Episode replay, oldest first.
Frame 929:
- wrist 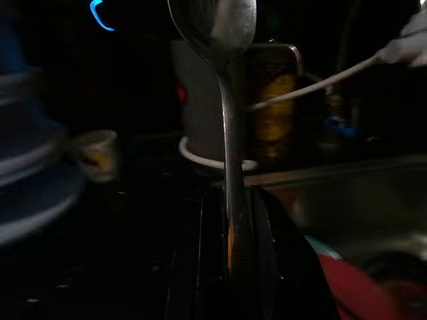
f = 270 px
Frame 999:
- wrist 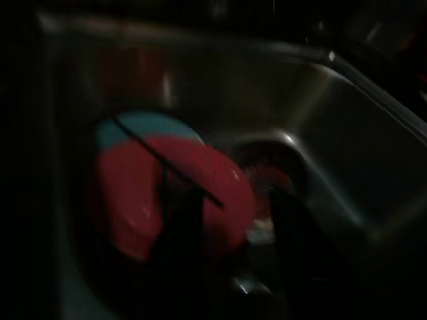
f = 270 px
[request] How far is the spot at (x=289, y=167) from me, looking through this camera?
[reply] That's 0.396m.
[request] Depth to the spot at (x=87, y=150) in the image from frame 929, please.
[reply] The depth is 0.478m.
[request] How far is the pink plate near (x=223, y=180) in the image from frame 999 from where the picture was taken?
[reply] Roughly 0.363m from the viewpoint.
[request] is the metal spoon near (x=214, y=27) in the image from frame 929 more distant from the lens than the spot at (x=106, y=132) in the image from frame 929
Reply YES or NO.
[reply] NO
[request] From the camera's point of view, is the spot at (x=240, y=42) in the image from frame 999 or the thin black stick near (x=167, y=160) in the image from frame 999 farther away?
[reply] That's the spot at (x=240, y=42) in the image from frame 999.
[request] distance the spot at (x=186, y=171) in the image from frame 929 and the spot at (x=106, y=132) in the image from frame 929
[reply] Close to 0.179m.
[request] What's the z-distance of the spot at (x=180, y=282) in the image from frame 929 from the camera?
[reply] The depth is 0.064m.
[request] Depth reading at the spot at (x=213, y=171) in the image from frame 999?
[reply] Close to 0.368m.
